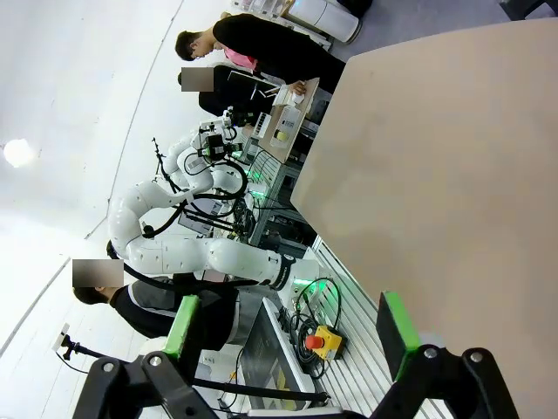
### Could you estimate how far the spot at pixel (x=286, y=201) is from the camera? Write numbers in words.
Seven feet

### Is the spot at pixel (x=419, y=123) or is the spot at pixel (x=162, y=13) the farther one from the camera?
The spot at pixel (x=162, y=13)

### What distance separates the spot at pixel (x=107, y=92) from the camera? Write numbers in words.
Eleven feet

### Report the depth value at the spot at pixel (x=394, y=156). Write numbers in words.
Two feet

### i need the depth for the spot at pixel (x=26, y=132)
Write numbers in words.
Ten feet

